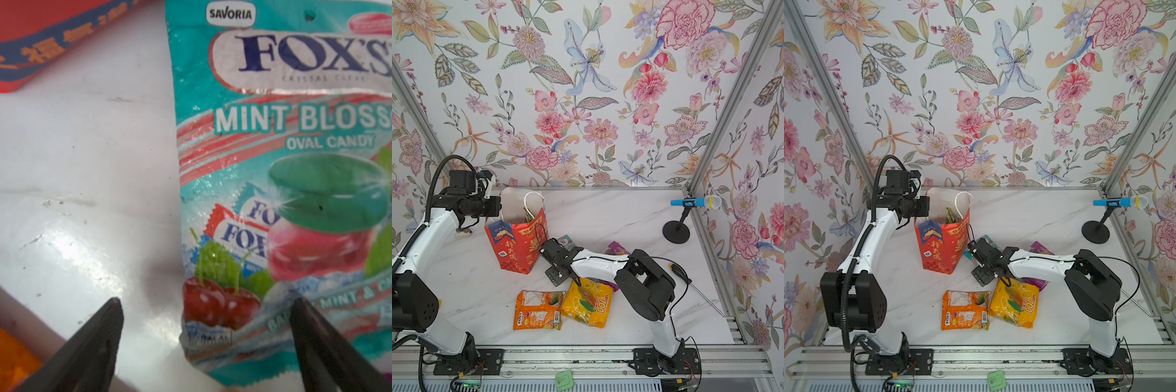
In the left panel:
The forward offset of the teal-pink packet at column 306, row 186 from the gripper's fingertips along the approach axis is 1.8 cm.
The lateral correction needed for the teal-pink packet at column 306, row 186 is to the right.
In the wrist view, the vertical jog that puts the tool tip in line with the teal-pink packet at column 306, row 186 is 4.9 cm up.
